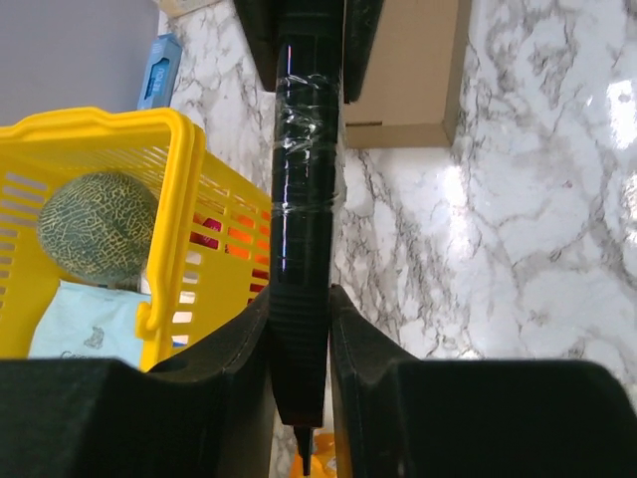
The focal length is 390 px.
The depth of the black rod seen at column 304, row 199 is 101 mm.
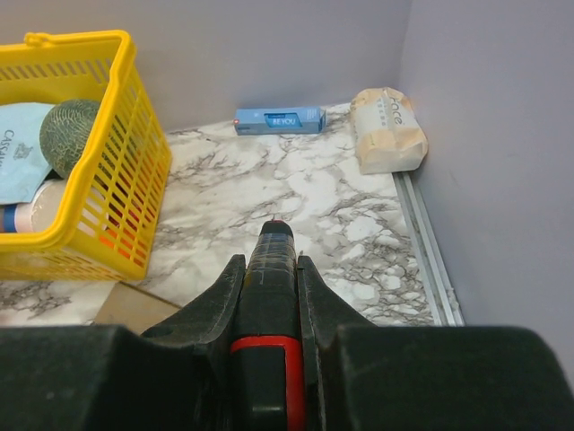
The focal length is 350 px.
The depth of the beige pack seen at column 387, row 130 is 563 mm.
